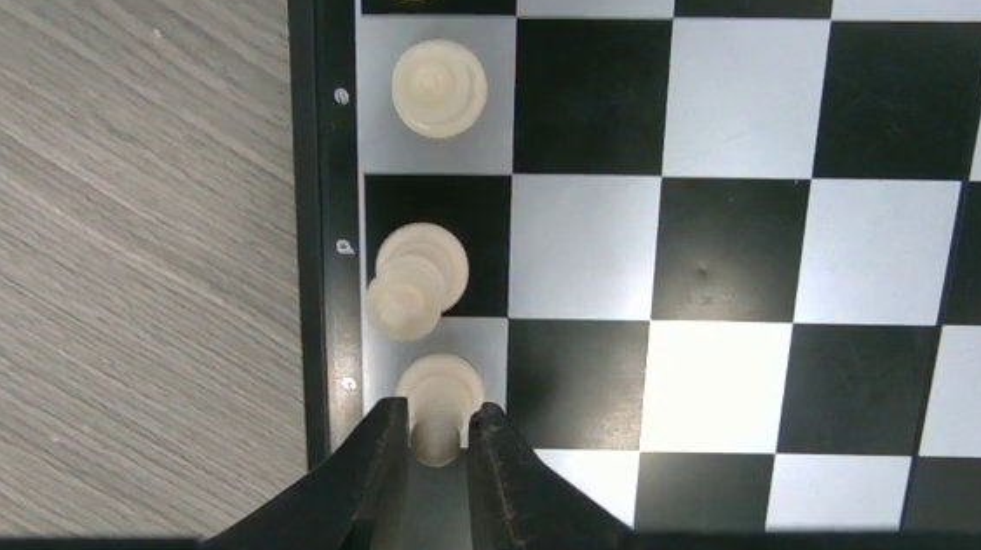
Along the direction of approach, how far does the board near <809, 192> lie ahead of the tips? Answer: 1.6 inches
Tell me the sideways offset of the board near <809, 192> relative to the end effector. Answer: right: 3.1 inches
